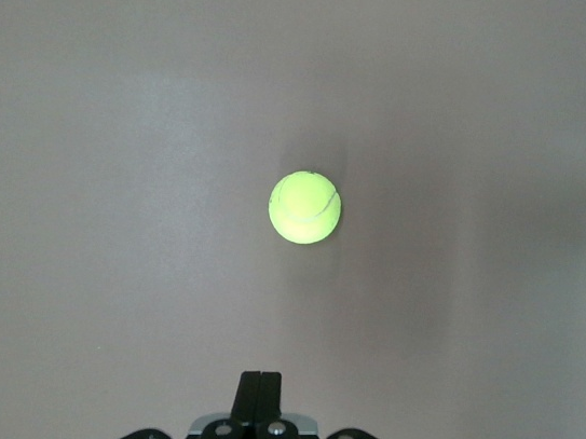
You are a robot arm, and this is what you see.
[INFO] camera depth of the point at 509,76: 42.1 cm.
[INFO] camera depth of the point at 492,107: 42.3 cm.
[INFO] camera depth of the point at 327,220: 37.3 cm.
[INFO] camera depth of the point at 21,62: 38.8 cm.
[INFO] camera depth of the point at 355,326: 42.8 cm.
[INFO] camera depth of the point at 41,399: 40.8 cm.
